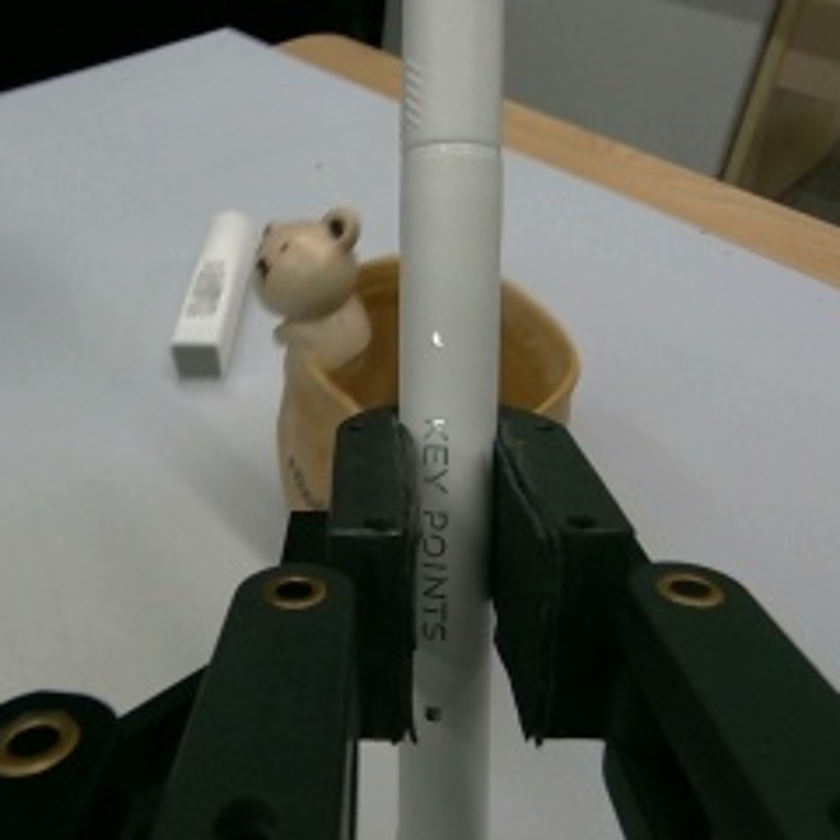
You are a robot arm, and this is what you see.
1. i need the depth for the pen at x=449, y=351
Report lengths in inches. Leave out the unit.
3.6
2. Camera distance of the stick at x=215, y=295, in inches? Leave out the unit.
12.0
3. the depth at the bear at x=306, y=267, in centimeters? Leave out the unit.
18.0
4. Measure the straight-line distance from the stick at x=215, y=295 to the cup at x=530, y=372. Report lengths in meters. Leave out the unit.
0.146
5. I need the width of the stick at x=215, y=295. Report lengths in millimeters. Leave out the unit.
22
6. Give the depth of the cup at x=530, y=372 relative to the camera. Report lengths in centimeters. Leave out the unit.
21.1
